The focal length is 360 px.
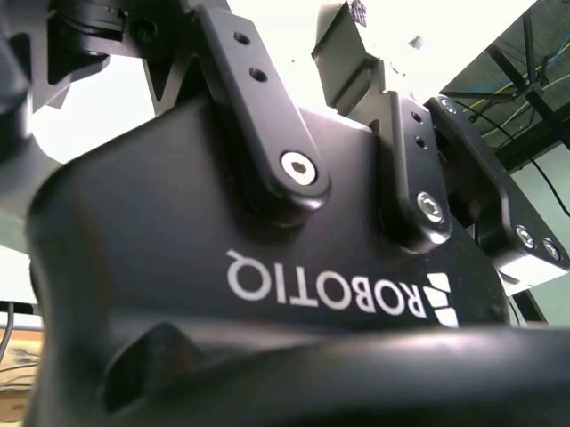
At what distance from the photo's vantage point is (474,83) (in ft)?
4.007

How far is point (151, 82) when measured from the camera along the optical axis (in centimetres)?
11.9

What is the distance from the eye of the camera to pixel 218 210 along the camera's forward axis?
71mm

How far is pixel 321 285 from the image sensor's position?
0.237ft

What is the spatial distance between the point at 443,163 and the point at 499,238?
40mm

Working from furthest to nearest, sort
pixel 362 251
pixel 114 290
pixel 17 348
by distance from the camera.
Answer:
pixel 17 348
pixel 362 251
pixel 114 290

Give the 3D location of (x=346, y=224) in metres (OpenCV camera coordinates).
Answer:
(0.015, 0.003, 0.084)

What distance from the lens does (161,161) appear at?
0.234ft

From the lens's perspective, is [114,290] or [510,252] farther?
[510,252]

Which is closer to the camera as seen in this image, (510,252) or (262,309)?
(262,309)

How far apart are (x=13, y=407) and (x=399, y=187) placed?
5.458 feet

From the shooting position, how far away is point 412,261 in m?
0.088

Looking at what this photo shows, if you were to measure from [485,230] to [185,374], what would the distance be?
106 mm

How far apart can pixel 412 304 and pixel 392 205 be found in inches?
0.96

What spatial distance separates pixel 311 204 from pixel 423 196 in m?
0.036

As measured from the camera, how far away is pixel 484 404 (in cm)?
5.4

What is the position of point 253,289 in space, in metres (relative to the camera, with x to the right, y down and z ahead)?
(-0.005, 0.014, 0.065)

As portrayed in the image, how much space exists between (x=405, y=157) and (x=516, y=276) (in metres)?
0.057

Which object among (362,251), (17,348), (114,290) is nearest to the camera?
(114,290)

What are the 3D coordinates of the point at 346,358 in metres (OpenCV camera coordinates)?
(0.010, 0.023, 0.055)

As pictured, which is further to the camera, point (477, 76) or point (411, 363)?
point (477, 76)

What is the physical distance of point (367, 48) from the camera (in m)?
0.148

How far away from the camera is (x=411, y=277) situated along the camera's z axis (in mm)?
85
